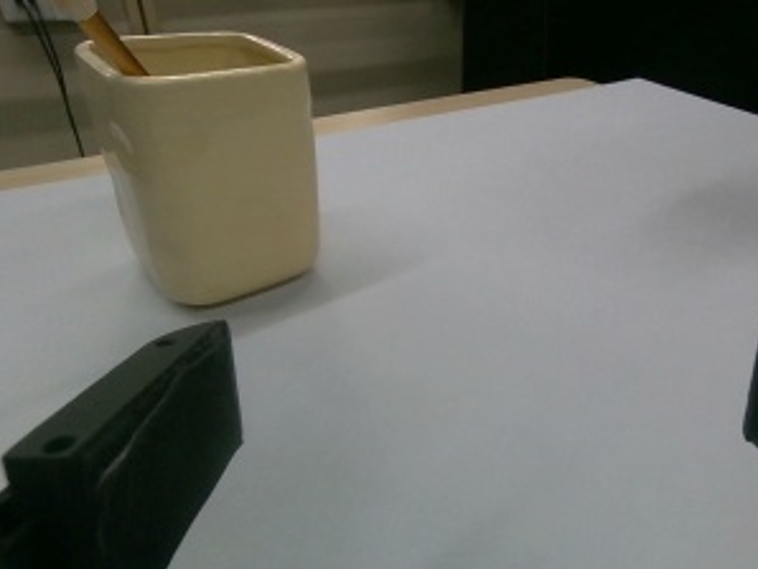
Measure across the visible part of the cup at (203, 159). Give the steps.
True size ≈ 13.4 cm
Edge pixels: (188, 35), (220, 300)
Size in the image = √((220 - 188)² + (300 - 35)²) = 267 px
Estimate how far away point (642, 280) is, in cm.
31.8
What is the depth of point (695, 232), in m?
0.37
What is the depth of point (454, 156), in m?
0.45
